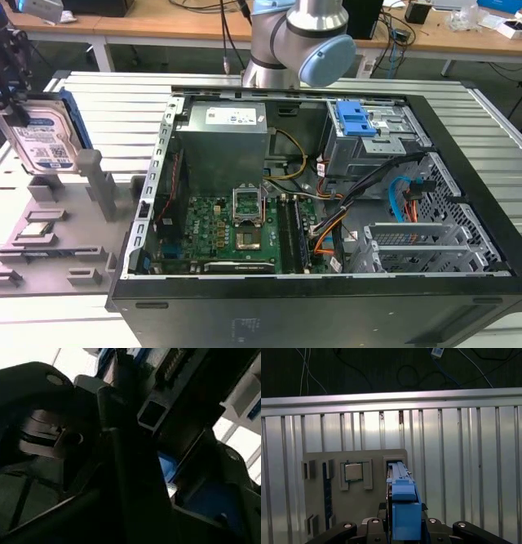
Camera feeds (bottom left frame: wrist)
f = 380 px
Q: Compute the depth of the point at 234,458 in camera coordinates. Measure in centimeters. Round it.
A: 12 centimeters
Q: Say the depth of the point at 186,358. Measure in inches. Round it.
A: 4 inches
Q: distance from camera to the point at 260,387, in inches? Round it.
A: 12 inches
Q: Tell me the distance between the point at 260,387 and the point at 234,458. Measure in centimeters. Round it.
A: 21 centimeters
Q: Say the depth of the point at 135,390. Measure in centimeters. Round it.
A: 13 centimeters
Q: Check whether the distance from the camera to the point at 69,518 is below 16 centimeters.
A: Yep
